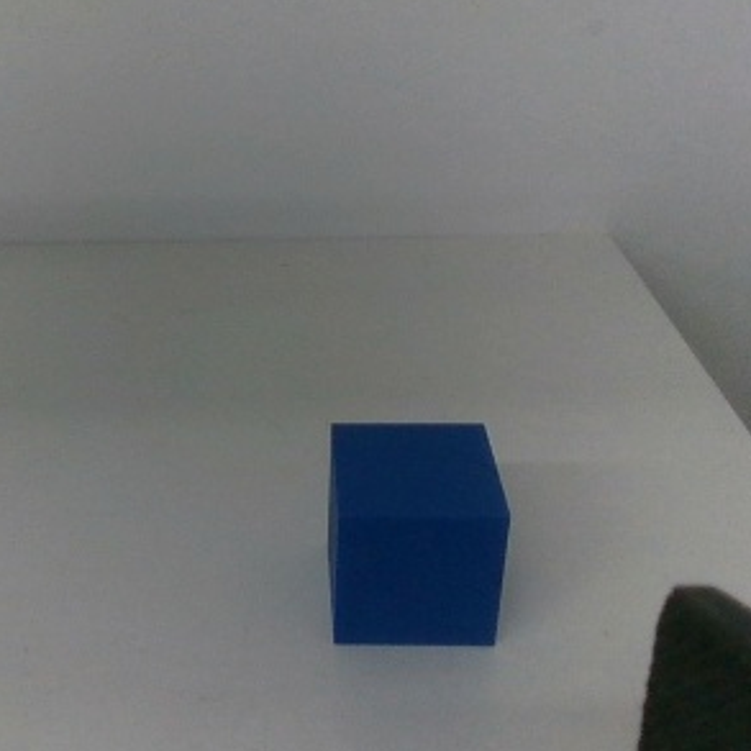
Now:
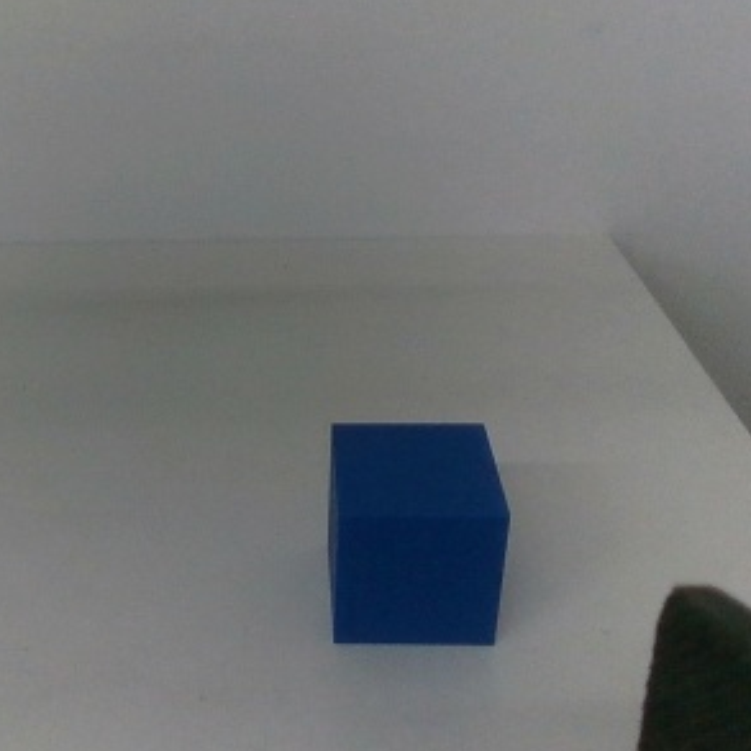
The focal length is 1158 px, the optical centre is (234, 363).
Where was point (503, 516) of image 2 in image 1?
[504, 516]
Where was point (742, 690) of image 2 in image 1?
on the gripper
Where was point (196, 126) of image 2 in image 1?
[195, 125]
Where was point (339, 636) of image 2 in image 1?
[339, 637]
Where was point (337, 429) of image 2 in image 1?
[336, 429]
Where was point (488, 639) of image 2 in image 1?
[489, 639]
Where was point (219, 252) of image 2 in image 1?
[218, 251]
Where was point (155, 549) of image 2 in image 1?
[154, 549]
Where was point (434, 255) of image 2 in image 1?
[434, 253]
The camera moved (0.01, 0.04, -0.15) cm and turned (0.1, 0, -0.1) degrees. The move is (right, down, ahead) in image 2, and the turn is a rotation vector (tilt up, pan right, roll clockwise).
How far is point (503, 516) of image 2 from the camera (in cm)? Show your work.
Match in image 1: (504, 516)
Lens distortion: small
Without the rotation = (504, 516) rotated by (-0.1, 0, 0.1) degrees = (504, 519)
Shift in y = 519 − 516 = 3 px, too small to triangulate
Depth by eye ≈ 32.7 cm
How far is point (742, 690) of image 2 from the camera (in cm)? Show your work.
Match in image 1: it moves with the camera, so can't triangulate
Depth by eye ≈ 9.8 cm
